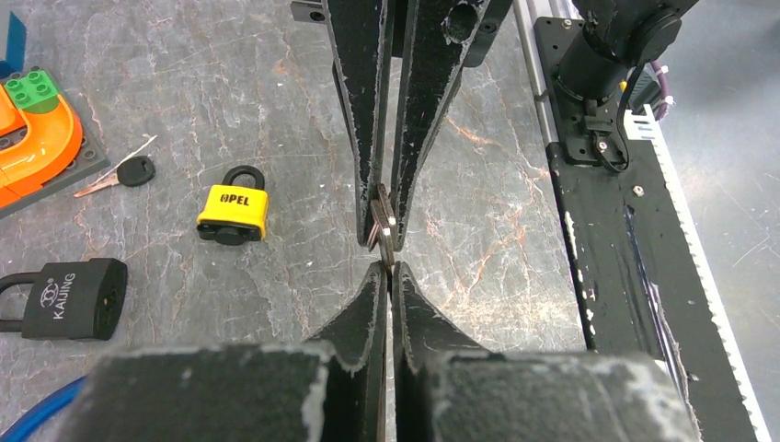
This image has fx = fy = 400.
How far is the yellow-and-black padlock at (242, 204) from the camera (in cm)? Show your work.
True size ≈ 4.6 cm
Endpoints: (205, 204), (268, 204)
Size in pixels = 268 - 205 = 63 px
Depth = focal length × true size / size in pixels = 400 × 4.6 / 63 = 29.2 cm
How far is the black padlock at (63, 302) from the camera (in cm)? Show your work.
True size ≈ 5.3 cm
Endpoints: (63, 262), (63, 338)
Size in pixels = 338 - 262 = 76 px
Depth = focal length × true size / size in pixels = 400 × 5.3 / 76 = 27.9 cm
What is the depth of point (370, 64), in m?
0.111
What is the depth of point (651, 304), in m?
0.339
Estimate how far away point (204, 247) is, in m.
0.320
